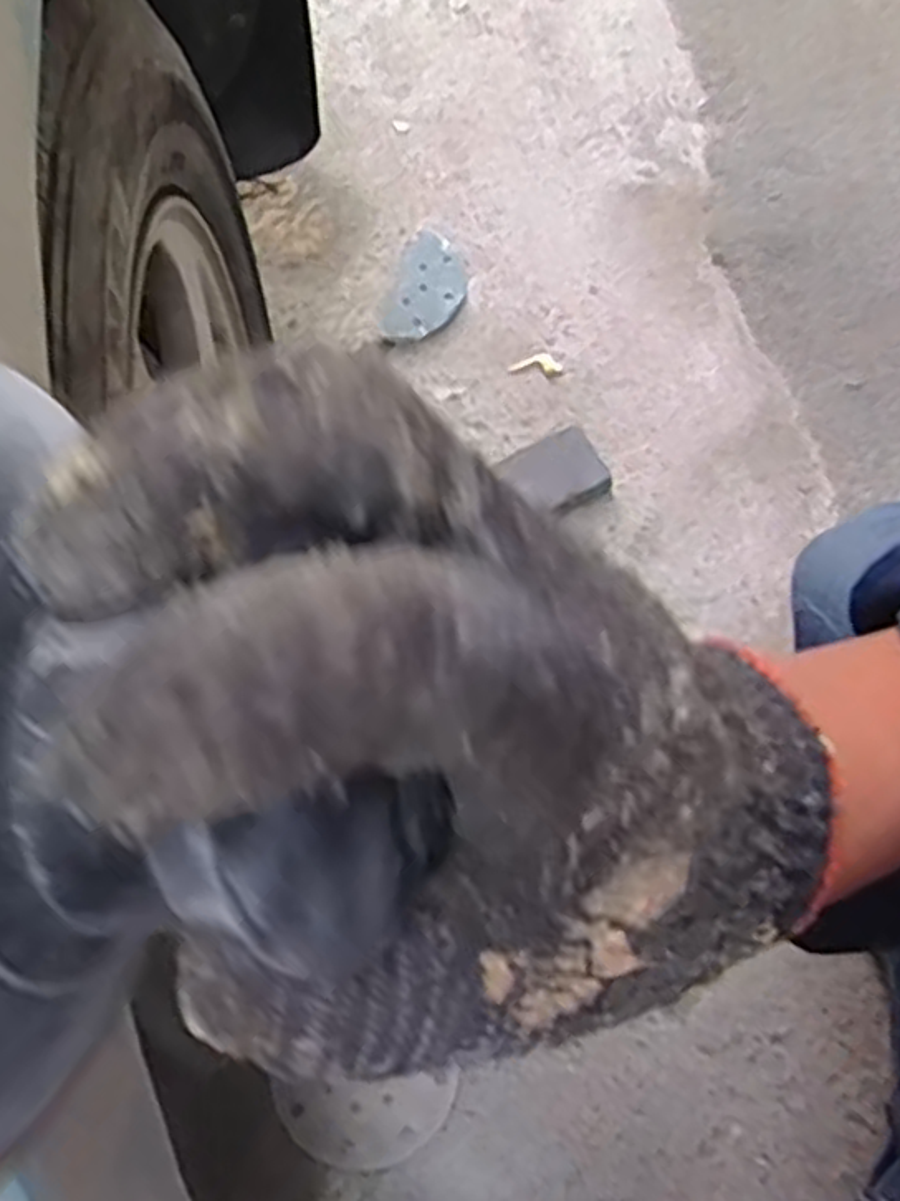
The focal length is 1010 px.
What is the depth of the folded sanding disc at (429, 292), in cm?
106.5
